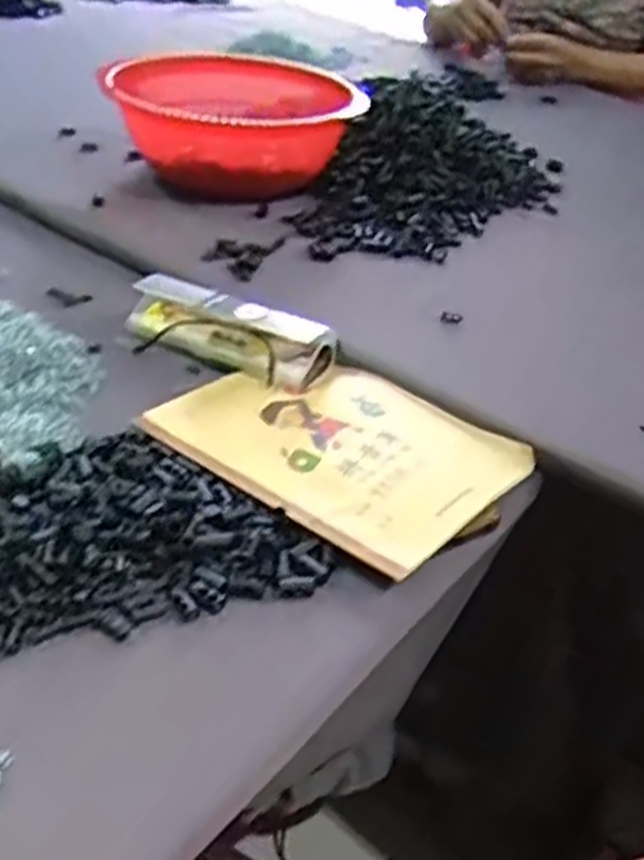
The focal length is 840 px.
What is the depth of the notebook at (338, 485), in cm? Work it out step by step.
Endpoints: (137, 420), (535, 465)
Real span ≈ 24.7 cm
Span in pixels = √((535 - 137)² + (465 - 420)²) = 401 px
Depth = focal length × real span / span in pixels = 840 × 24.7 / 401 = 51.7 cm
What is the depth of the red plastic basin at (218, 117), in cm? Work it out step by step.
Endpoints: (105, 95), (368, 96)
Real span ≈ 25.4 cm
Span in pixels = √((368 - 105)² + (96 - 95)²) = 263 px
Depth = focal length × real span / span in pixels = 840 × 25.4 / 263 = 81.1 cm
